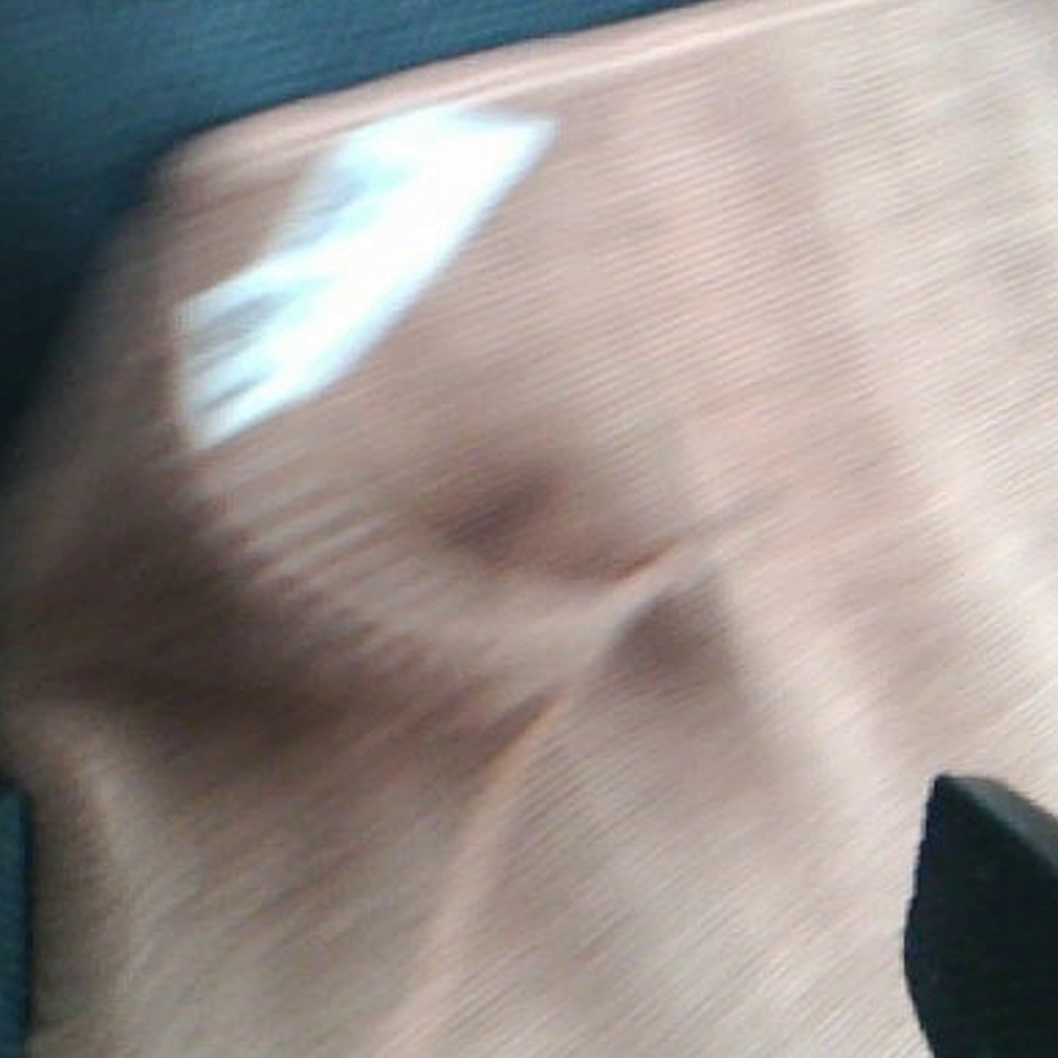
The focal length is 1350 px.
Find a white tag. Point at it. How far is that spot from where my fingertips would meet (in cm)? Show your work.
Where the fingertips would meet: pixel (474, 876), depth ≈ 12.1 cm
White tag: pixel (410, 182), depth ≈ 13.9 cm
Forward = object depth − fingertip depth = 13.9 − 12.1 = 1.8 cm
Right of the fingertips ≈ -0.7 cm
Down from the fingertips ≈ -6.6 cm
Distance = √(forward² + right² + down²) = √(1.8² + (-0.7)² + (-6.6)²) = 6.9 cm
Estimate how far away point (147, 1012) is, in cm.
12.8
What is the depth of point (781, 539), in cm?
16.1
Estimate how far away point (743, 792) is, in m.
0.159
